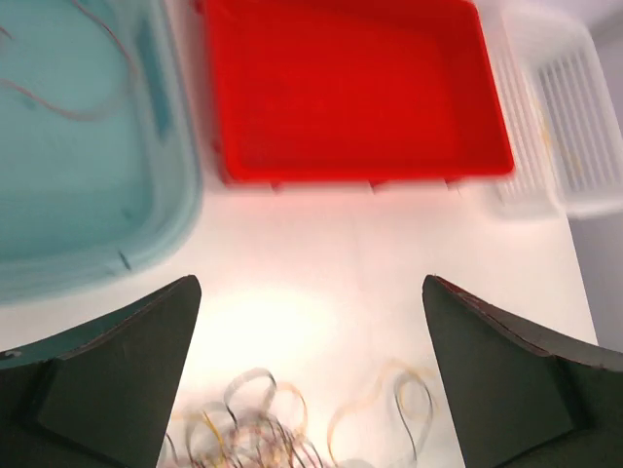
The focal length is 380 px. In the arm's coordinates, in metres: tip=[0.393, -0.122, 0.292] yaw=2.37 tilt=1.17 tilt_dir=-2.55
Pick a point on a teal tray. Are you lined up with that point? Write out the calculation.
Teal tray: at (100, 195)
Going straight down, the gripper lands at: (179, 317)
Offset right in the image ≈ -0.085 m
Offset up in the image ≈ 0.118 m
Image right, in the arm's axes = (cos(yaw), sin(yaw)) = (cos(2.37), sin(2.37)) = (-0.717, 0.697)
Image up, in the arm's axes = (-sin(yaw), cos(yaw)) = (-0.697, -0.717)
Move = offset right × image right + offset up × image up = -0.085 × (-0.717, 0.697) + 0.118 × (-0.697, -0.717) = (-0.021, -0.144) m
Goal = tip + move = (0.393, -0.122) + (-0.021, -0.144) = (0.372, -0.266) m
Length of the move = √((-0.021)² + (-0.144)²) = 0.146 m
Lined up (within 0.02 m)? 0.146 ≥ 0.02, so no
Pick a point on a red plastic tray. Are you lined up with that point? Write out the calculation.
Red plastic tray: at (336, 90)
Going straight down, the gripper lands at: (179, 317)
Offset right in the image ≈ 0.183 m
Offset up in the image ≈ 0.311 m
Image right, in the arm's axes = (cos(yaw), sin(yaw)) = (cos(2.37), sin(2.37)) = (-0.717, 0.697)
Image up, in the arm's axes = (-sin(yaw), cos(yaw)) = (-0.697, -0.717)
Move = offset right × image right + offset up × image up = 0.183 × (-0.717, 0.697) + 0.311 × (-0.697, -0.717) = (-0.348, -0.095) m
Goal = tip + move = (0.393, -0.122) + (-0.348, -0.095) = (0.045, -0.217) m
Length of the move = √((-0.348)² + (-0.095)²) = 0.361 m
Lined up (within 0.02 m)? 0.361 ≥ 0.02, so no
